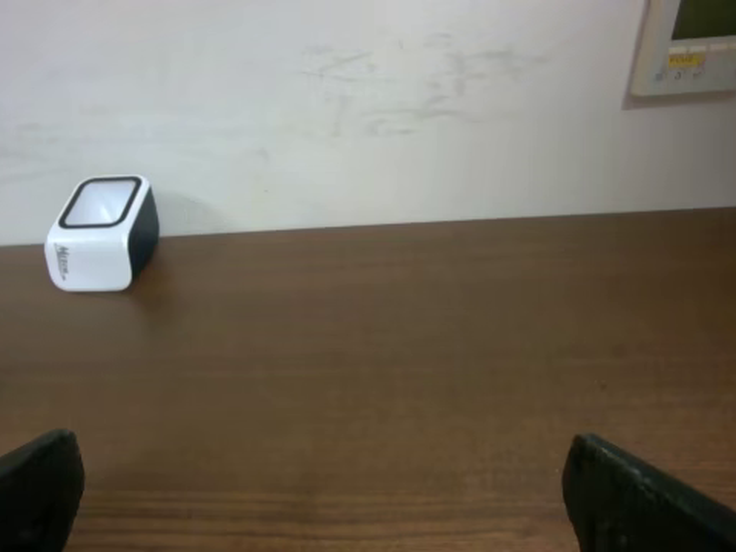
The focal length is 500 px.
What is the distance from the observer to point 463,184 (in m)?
0.626

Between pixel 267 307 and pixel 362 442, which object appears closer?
pixel 362 442

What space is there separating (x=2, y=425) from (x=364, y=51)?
484 millimetres

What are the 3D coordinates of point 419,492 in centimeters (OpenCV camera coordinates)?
(2.9, 12.5, 29.1)

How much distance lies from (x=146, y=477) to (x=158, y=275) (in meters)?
0.281

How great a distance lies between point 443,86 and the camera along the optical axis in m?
0.567

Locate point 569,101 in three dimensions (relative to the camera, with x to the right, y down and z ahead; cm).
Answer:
(22.8, -19.8, 58.7)

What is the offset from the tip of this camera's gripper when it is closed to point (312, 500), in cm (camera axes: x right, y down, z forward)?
(-2.3, 9.5, 19.0)

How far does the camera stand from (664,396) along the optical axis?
0.364 meters

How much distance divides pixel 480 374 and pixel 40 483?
1.110 ft

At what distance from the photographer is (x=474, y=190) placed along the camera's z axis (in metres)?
0.631

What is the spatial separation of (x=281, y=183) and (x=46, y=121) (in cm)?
28.2

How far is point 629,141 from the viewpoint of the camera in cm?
61.7

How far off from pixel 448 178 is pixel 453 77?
11.7cm

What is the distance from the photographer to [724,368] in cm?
39.1

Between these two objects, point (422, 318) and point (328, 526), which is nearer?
point (328, 526)

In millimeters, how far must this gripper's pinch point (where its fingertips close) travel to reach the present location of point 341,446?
238

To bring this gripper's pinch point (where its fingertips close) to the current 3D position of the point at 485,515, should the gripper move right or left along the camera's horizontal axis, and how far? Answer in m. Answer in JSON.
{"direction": "right", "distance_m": 0.073}

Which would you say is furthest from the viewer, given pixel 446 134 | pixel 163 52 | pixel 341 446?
pixel 446 134

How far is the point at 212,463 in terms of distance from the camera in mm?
306

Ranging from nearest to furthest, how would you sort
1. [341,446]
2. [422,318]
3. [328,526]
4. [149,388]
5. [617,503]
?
1. [617,503]
2. [328,526]
3. [341,446]
4. [149,388]
5. [422,318]

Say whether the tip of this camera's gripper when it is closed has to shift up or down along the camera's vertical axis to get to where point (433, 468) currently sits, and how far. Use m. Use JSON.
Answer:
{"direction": "down", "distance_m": 0.082}

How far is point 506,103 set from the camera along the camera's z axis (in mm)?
582

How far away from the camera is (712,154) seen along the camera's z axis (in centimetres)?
63.3

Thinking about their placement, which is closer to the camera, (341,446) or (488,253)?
(341,446)

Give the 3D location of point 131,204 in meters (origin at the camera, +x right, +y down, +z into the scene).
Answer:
(-0.254, -0.077, 0.510)

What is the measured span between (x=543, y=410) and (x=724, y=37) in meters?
0.474
